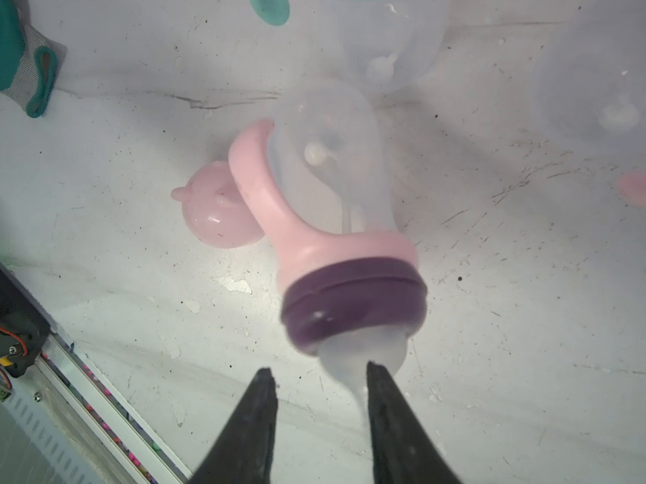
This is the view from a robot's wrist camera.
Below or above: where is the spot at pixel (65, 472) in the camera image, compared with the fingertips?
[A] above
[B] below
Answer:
[B] below
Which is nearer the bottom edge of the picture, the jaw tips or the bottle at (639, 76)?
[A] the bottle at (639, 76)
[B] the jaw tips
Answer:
[B] the jaw tips
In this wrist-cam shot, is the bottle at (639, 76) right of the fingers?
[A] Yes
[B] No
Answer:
[A] Yes
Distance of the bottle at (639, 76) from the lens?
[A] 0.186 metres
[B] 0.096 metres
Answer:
[A] 0.186 metres
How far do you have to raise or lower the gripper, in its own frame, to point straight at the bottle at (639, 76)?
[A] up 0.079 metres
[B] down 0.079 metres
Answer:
[A] up 0.079 metres
